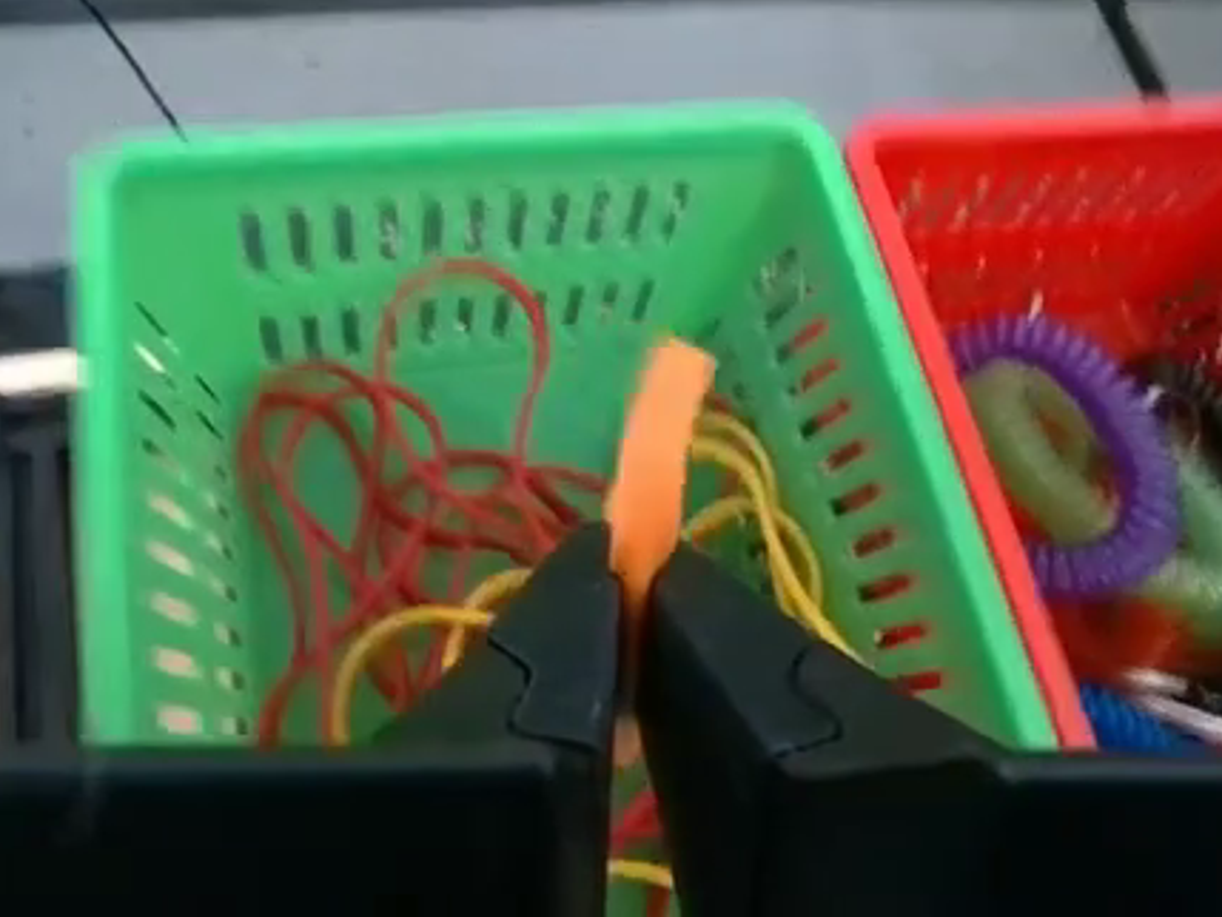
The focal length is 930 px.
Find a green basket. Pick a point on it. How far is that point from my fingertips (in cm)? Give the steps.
Where the fingertips would meet: at (625, 574), depth ≈ 11.0 cm
Green basket: at (474, 434), depth ≈ 17.5 cm
Ahead = object depth - fingertip depth = 17.5 - 11.0 = 6.5 cm
Right of the fingertips ≈ -2.3 cm
Down from the fingertips ≈ -1.5 cm
Distance = √(ahead² + right² + down²) = √(6.5² + (-2.3)² + (-1.5)²) = 7.1 cm
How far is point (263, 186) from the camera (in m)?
0.13
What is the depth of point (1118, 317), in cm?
20.8
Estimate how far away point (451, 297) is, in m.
0.16
